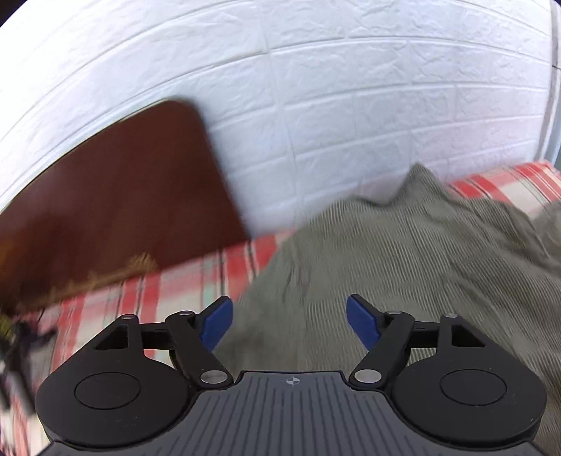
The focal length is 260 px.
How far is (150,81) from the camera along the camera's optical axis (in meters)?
0.23

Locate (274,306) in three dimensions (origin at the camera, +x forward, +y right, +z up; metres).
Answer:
(0.306, -0.017, -0.082)

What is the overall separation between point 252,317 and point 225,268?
0.10m

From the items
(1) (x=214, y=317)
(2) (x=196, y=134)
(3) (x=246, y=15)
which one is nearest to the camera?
(1) (x=214, y=317)

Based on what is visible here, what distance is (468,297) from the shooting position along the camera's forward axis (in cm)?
25.9

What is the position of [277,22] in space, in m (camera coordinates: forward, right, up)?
(0.228, -0.014, 0.249)

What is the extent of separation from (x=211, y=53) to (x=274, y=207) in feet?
0.80

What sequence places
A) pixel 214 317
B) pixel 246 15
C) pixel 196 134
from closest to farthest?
1. pixel 214 317
2. pixel 246 15
3. pixel 196 134

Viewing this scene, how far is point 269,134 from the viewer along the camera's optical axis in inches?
12.91

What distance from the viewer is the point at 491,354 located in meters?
0.06

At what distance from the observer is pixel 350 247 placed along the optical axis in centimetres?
33.5

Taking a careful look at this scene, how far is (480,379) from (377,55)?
356 mm

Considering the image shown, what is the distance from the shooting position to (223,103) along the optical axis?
0.943 feet

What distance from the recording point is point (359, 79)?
288 millimetres

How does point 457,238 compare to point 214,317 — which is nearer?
point 214,317

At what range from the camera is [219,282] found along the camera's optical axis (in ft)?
1.16

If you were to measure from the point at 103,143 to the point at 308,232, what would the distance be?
12.01 inches

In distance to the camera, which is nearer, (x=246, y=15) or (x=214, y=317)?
(x=214, y=317)

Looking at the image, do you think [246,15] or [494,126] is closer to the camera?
[246,15]

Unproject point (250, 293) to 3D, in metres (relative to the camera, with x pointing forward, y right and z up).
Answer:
(0.324, -0.049, -0.070)

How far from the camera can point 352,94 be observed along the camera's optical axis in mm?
303

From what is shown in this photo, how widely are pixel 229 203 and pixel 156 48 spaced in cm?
23.4

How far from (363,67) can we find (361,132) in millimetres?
96
